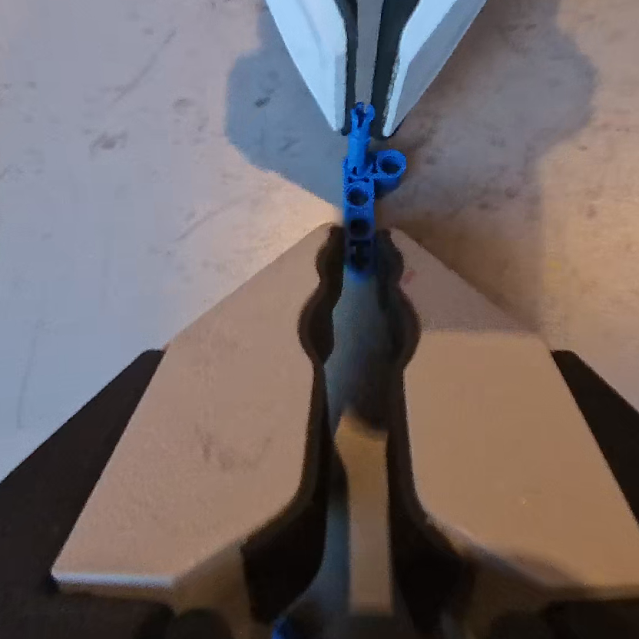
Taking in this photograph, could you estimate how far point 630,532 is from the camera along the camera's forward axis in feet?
0.22

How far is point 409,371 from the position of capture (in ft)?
0.30

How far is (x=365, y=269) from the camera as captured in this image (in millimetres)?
149

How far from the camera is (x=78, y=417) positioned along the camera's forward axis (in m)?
0.09

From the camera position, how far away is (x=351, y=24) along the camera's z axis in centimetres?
11.0

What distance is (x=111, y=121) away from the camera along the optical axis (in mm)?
165

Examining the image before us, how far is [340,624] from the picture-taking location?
13.9 cm

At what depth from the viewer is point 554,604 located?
0.06 m

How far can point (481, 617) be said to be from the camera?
0.229 ft
